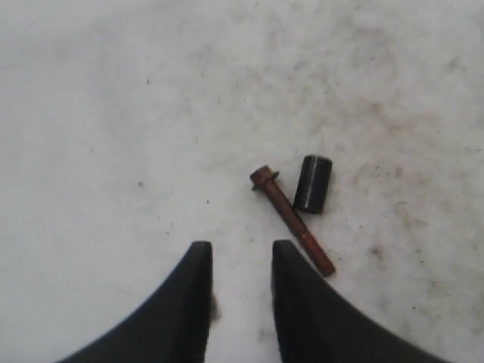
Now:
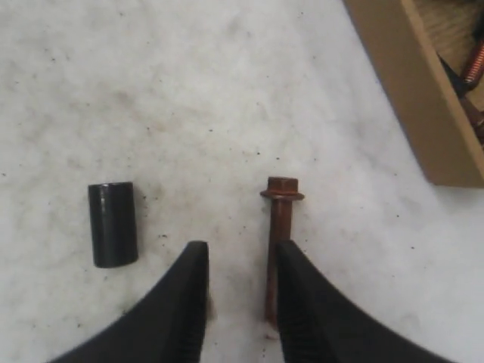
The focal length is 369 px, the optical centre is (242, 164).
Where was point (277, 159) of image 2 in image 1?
out of view
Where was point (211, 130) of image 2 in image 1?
[437, 132]
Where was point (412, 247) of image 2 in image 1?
out of view
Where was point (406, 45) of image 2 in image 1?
out of view
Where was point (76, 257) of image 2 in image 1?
[339, 211]
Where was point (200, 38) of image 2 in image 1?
[427, 71]
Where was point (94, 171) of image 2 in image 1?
[352, 154]
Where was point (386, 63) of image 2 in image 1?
out of view
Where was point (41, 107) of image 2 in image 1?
[321, 113]
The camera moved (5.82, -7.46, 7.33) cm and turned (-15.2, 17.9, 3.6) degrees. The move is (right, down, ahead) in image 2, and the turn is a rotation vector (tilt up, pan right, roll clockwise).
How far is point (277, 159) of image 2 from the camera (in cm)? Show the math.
Same point in image 1: out of view, so can't triangulate
Estimated depth ≈ 18.0 cm
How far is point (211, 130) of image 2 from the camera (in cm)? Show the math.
Same point in image 1: (437, 132)
Lens distortion: small
Corrected for the turn = (437, 132) rotated by (15.2, -17.9, -3.6) degrees = (308, 29)
Parallax in y = 29 - 130 = -101 px
Pixels from centre = 29 - 164 = -135 px
Depth = (focal length × move down - pixels from centre × move ahead) / parallax = (369 × (-7.46) - (-135) × 7.33) / (-101) = (-2752.74 - (-989.55)) / (-101) = -1763.19 / (-101) = 17.5 cm
